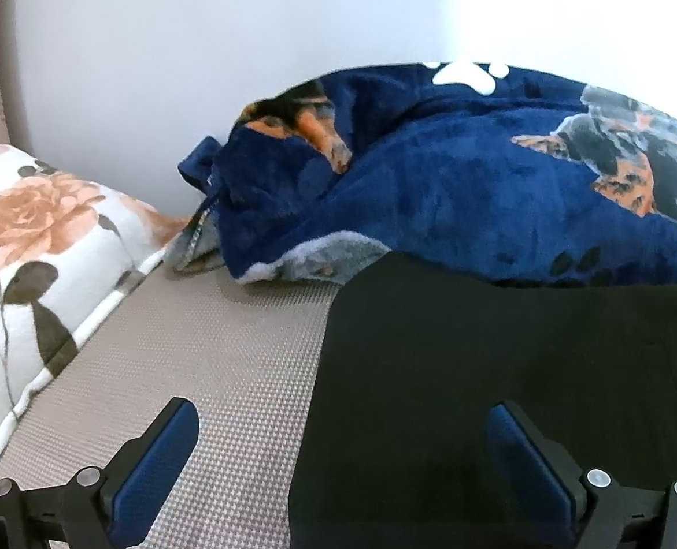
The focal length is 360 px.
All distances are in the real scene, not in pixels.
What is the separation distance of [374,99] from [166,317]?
0.253 meters

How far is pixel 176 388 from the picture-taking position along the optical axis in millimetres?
191

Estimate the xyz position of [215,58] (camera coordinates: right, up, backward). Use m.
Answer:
(-0.149, 0.266, -0.358)

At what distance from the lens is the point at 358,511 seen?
0.349 ft

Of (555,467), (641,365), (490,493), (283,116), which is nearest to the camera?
(555,467)

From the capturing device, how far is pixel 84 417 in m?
0.168

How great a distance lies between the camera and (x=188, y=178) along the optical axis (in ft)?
1.380

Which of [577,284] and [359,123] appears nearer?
[577,284]

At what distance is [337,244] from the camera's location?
231 millimetres

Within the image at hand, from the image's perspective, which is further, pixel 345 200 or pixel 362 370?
pixel 345 200

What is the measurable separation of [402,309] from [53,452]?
230mm

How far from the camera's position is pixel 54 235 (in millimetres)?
235

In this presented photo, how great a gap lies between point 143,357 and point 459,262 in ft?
0.734

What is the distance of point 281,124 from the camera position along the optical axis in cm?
27.4

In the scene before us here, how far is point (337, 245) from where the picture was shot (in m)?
0.231

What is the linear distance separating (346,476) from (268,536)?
1.84 inches

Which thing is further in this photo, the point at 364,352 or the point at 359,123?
the point at 359,123

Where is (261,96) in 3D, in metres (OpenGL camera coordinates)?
(-0.091, 0.211, -0.378)

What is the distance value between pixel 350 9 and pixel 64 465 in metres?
0.462

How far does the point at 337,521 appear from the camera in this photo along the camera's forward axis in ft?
0.343

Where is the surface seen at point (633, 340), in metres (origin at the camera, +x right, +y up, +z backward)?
(0.151, -0.031, -0.135)

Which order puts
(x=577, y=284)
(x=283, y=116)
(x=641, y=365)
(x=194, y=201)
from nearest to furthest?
(x=641, y=365)
(x=577, y=284)
(x=283, y=116)
(x=194, y=201)

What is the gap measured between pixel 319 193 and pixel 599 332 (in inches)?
7.92
